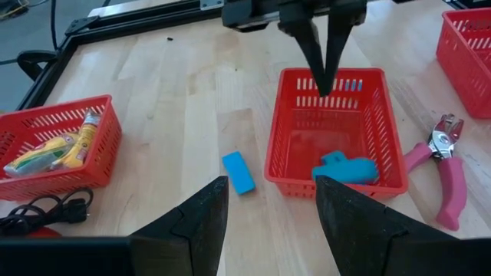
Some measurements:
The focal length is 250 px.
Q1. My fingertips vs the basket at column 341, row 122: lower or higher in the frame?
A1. lower

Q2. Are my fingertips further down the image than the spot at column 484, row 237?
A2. no

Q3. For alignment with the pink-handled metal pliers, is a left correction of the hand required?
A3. no

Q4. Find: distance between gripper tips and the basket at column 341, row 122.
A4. 229 mm

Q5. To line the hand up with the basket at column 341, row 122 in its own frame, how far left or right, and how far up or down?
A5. right by 106 mm, then down by 27 mm

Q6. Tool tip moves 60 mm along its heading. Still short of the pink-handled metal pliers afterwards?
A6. yes

